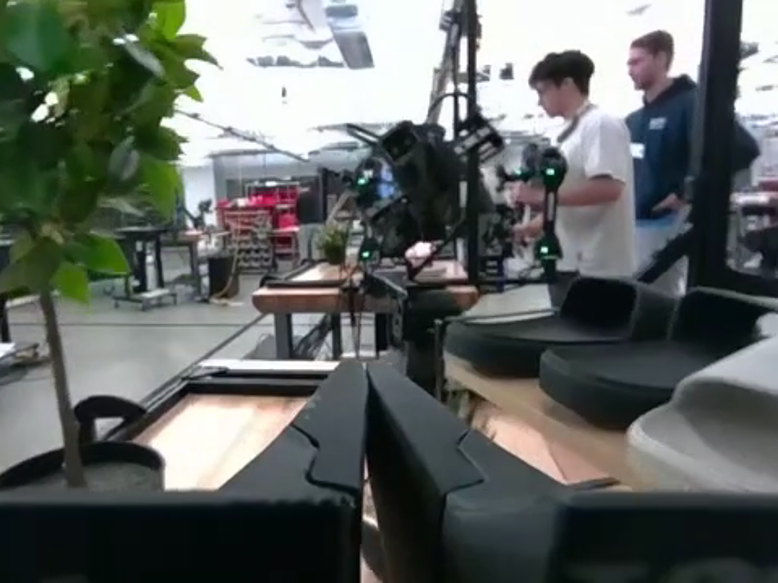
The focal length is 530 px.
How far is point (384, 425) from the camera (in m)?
0.084
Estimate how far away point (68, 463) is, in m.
0.359
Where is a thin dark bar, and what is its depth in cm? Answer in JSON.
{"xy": [707, 104], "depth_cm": 62.9}
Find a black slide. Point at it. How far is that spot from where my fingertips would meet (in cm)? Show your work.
Where the fingertips would meet: at (373, 388), depth ≈ 11.0 cm
Black slide: at (615, 313), depth ≈ 41.6 cm
Ahead = object depth - fingertip depth = 41.6 - 11.0 = 30.6 cm
Right of the fingertips ≈ 22.1 cm
Down from the fingertips ≈ -0.5 cm
Distance = √(ahead² + right² + down²) = √(30.6² + 22.1² + (-0.5)²) = 37.7 cm
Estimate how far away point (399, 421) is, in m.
0.078
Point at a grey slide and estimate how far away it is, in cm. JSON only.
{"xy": [739, 436], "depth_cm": 22.1}
